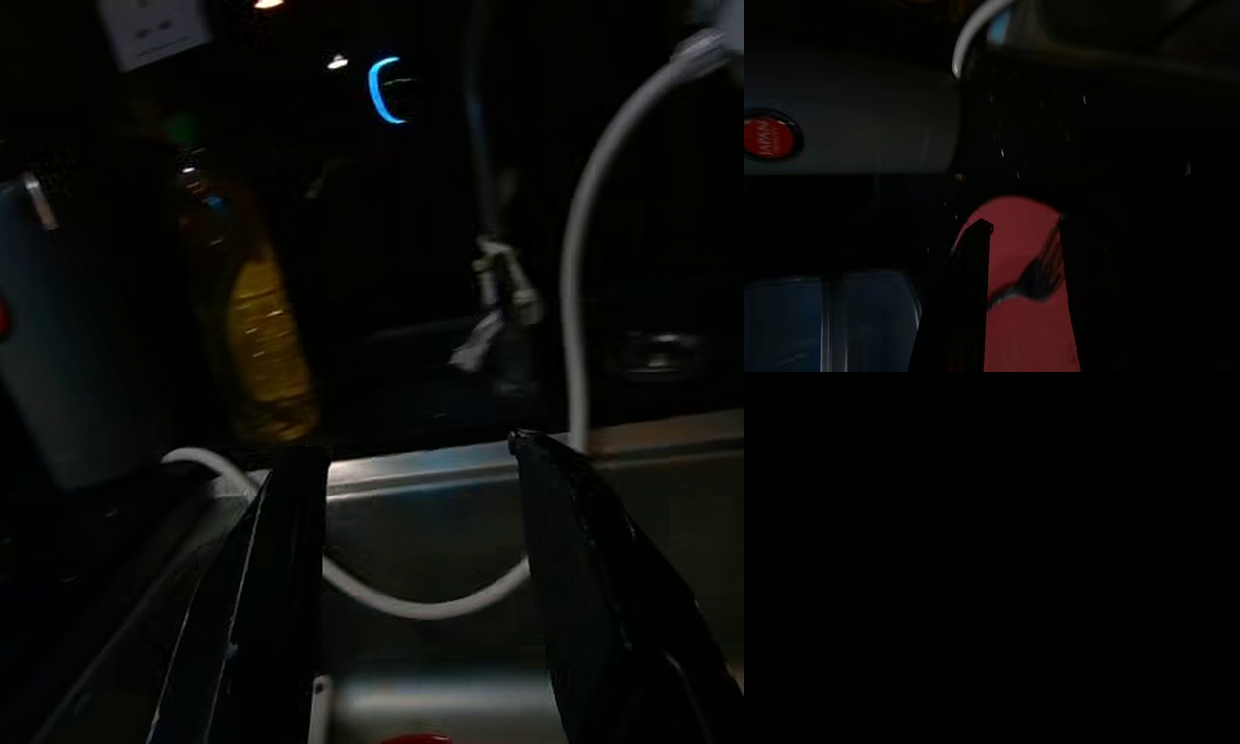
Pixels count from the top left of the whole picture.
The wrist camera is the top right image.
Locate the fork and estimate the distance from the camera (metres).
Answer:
[1035,277], 0.174 metres

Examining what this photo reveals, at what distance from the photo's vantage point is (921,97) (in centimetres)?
28.4

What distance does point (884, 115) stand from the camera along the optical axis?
0.27 m

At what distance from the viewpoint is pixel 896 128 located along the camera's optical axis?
282 millimetres

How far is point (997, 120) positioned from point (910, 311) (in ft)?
0.82

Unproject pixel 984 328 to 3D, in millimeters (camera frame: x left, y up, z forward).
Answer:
(2, -33, 72)

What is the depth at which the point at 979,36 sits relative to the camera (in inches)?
12.12

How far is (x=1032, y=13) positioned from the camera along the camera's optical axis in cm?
27.7

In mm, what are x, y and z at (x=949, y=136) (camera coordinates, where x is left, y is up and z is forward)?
(44, 47, 308)

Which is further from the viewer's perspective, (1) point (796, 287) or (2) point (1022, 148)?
(1) point (796, 287)

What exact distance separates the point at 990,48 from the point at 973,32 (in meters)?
0.03

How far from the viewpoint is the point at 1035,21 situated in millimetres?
274

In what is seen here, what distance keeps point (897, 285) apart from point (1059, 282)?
28.3 centimetres

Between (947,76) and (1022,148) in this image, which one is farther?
(947,76)

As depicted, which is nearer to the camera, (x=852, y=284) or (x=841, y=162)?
(x=841, y=162)

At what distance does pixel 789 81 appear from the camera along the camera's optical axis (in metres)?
0.23

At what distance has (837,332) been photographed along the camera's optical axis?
1.048ft

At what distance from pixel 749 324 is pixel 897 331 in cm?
14.3
